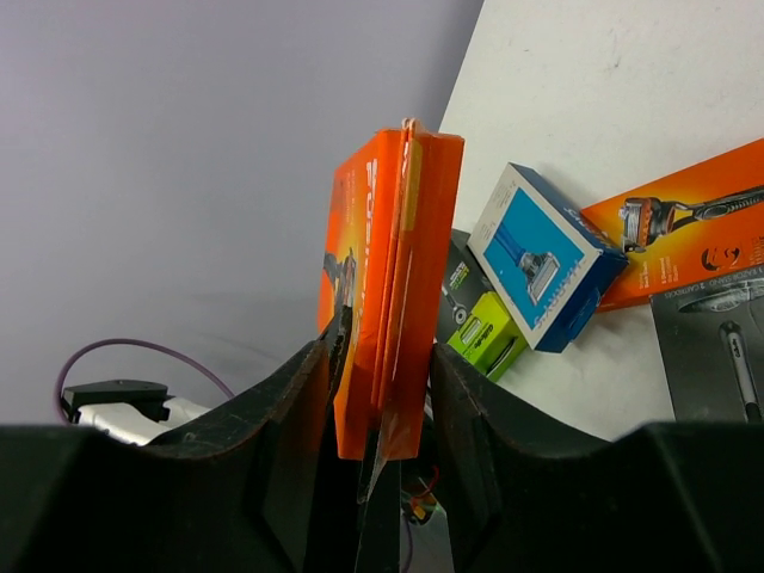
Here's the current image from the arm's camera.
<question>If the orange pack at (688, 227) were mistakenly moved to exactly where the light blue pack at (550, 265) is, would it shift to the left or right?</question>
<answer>Left.</answer>
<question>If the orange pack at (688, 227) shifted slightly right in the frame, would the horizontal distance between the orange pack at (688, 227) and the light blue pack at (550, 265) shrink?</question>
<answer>No.</answer>
